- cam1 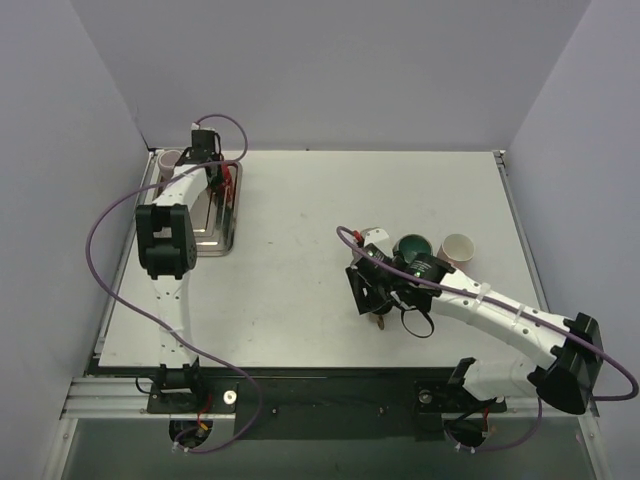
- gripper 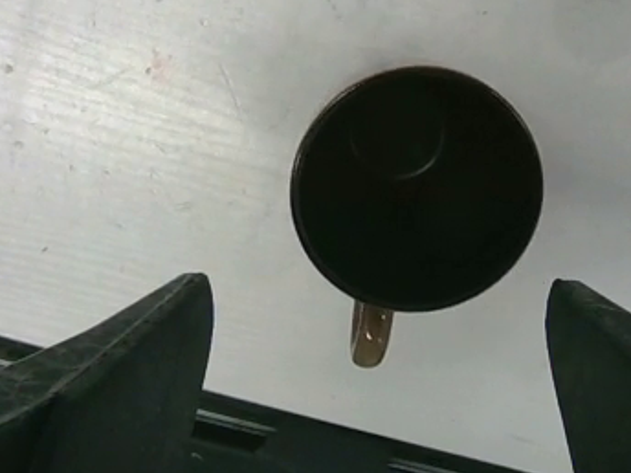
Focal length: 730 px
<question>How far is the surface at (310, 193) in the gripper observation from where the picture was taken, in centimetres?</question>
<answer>19.7 centimetres</answer>
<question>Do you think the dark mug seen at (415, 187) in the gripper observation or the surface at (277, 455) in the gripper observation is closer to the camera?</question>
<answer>The dark mug seen at (415, 187) in the gripper observation</answer>
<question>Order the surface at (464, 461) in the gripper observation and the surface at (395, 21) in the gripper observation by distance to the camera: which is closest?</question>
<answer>The surface at (395, 21) in the gripper observation</answer>
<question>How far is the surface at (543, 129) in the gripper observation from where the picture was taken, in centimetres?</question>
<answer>26.1 centimetres</answer>
